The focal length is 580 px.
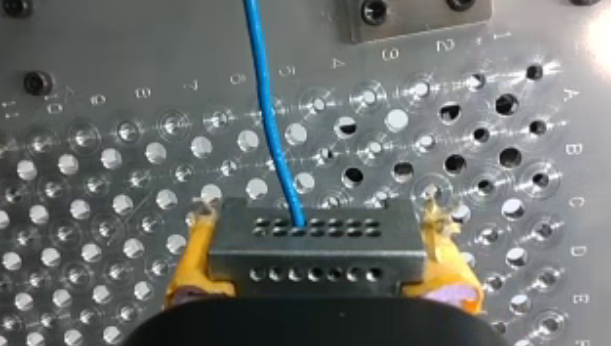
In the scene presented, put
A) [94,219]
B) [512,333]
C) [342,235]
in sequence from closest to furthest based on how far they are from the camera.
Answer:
1. [342,235]
2. [512,333]
3. [94,219]

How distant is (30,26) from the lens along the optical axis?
24.3 cm

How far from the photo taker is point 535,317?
0.235m

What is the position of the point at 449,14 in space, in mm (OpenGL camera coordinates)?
(51, 56, -211)

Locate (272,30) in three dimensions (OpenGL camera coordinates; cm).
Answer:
(-1.3, 5.5, -22.8)

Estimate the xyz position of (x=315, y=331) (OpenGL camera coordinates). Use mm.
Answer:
(1, -22, -81)

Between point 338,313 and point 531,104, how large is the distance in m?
0.162

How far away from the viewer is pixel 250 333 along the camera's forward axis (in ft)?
0.264

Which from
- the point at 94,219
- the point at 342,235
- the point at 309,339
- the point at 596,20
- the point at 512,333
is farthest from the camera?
the point at 94,219

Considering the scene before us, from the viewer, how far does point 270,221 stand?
12.7 centimetres

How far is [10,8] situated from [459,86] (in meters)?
0.180

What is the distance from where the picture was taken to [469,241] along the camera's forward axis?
0.763 ft

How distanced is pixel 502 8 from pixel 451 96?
0.035 m

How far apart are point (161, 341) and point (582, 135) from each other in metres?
0.188

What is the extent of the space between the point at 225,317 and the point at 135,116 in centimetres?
17.7

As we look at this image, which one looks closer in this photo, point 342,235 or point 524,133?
point 342,235

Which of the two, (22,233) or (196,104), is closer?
(196,104)

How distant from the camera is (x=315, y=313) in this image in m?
0.084

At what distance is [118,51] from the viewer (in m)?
0.240

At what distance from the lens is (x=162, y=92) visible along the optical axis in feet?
0.788

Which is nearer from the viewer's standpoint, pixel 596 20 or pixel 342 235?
pixel 342 235

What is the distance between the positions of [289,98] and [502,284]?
114mm

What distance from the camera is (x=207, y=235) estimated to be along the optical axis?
0.422 feet
